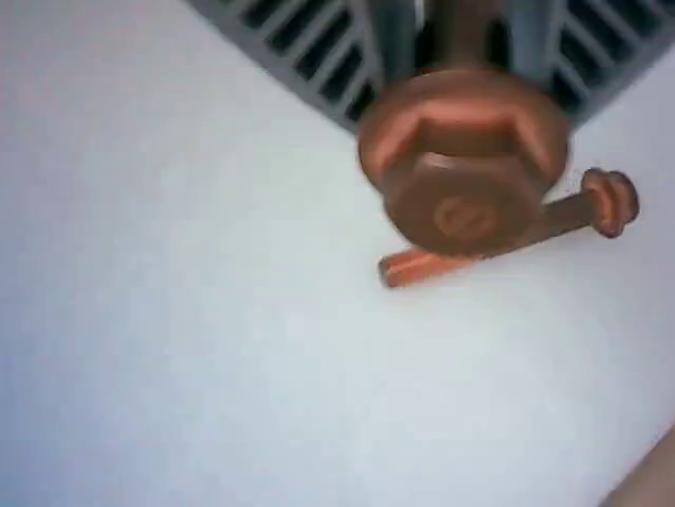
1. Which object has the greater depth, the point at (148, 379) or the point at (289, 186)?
The point at (148, 379).
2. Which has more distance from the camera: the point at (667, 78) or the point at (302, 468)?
The point at (302, 468).
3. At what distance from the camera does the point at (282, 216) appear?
About 29.9 cm.
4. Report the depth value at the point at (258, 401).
About 32.3 cm.
